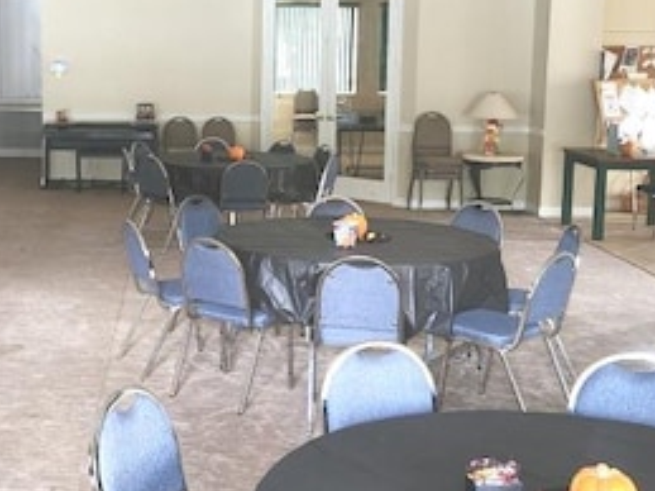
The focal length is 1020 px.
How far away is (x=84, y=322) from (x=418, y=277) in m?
2.49

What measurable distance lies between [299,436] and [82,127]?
7.74 meters

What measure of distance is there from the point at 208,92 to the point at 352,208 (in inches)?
251

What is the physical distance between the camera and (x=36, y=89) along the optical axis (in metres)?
14.8

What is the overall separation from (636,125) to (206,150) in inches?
168

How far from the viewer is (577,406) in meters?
3.07

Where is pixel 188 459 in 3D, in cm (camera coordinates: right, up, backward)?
(-58, -88, -425)

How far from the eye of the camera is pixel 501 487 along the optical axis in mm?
2154

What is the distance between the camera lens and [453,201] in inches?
429

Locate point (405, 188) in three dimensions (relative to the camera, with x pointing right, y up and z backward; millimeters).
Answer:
(804, 611, -10894)

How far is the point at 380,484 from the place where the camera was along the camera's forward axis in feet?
7.69

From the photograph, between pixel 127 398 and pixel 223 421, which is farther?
pixel 223 421

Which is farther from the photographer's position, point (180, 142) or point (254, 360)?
point (180, 142)

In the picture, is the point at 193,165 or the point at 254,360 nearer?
the point at 254,360

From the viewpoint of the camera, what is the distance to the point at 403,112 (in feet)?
35.4

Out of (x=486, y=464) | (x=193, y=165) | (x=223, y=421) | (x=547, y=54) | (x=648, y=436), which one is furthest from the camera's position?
(x=547, y=54)

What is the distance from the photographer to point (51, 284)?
7184mm

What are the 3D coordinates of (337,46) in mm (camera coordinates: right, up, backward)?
(100, 2170, -11075)

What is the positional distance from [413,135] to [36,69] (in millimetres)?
6829

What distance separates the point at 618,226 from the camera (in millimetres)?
10286

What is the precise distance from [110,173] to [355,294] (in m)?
8.05

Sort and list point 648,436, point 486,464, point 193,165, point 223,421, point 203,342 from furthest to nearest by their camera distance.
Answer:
point 193,165 > point 203,342 > point 223,421 > point 648,436 > point 486,464

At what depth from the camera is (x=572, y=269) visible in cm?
484
